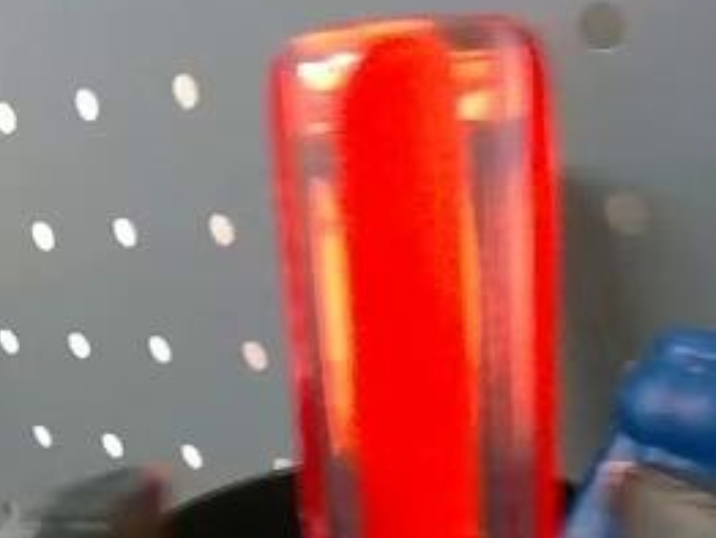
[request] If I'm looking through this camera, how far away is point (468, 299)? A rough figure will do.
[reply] 9cm
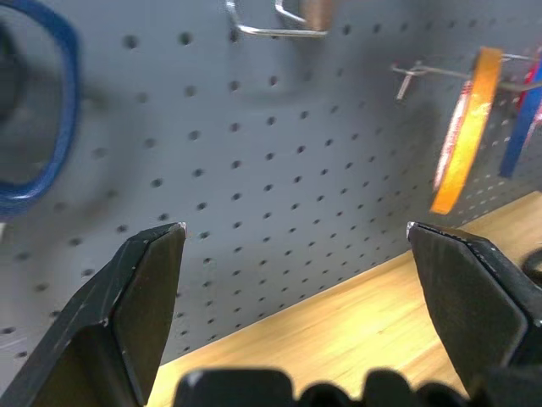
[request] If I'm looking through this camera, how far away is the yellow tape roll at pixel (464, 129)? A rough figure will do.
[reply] 17cm
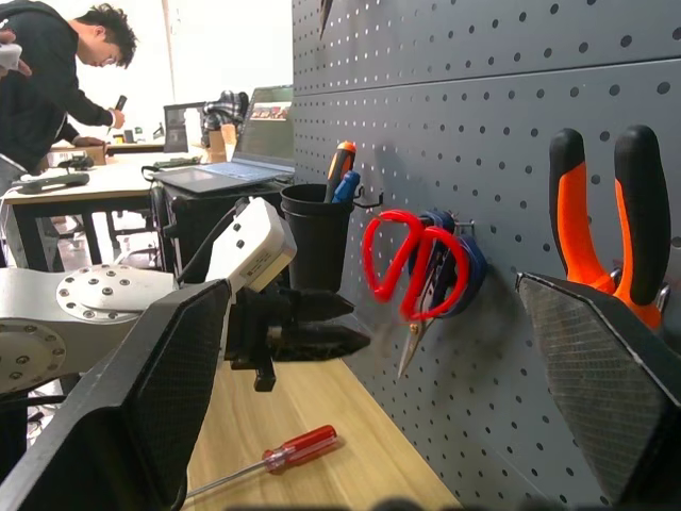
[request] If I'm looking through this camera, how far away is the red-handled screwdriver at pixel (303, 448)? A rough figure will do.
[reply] 45cm
